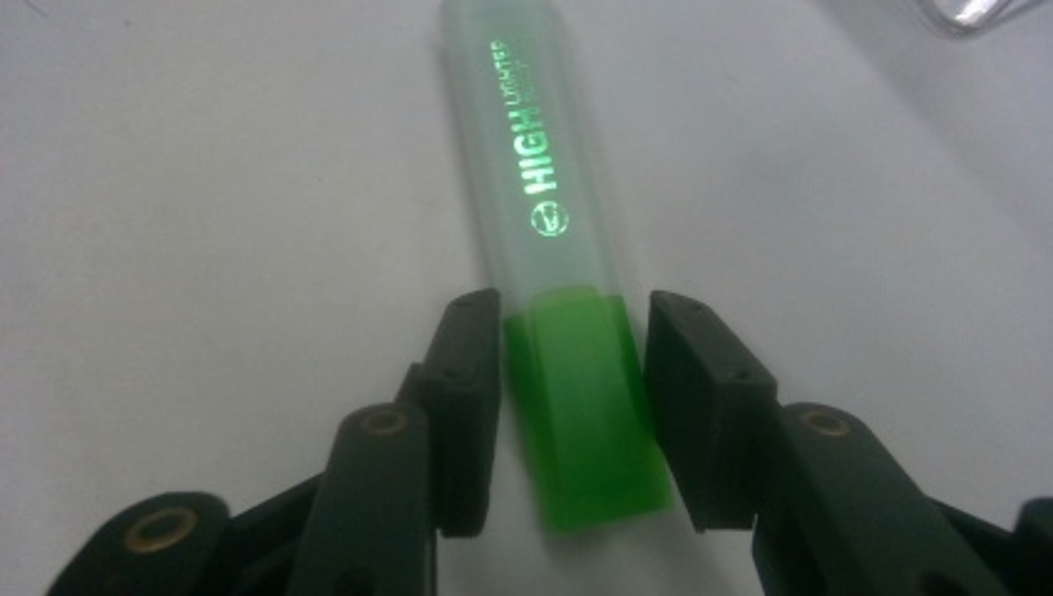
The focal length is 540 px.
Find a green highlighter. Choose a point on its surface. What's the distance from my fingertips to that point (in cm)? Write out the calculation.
Where the fingertips would meet: at (568, 329), depth ≈ 11.2 cm
Green highlighter: at (597, 465), depth ≈ 8.2 cm
Forward = object depth − fingertip depth = 8.2 − 11.2 = -3.0 cm
Right of the fingertips ≈ 0.2 cm
Down from the fingertips ≈ 1.9 cm
Total distance = √(forward² + right² + down²) = √((-3.0)² + 0.2² + 1.9²) = 3.6 cm
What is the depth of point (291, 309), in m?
0.116
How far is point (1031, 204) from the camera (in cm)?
12.4
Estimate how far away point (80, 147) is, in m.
0.126
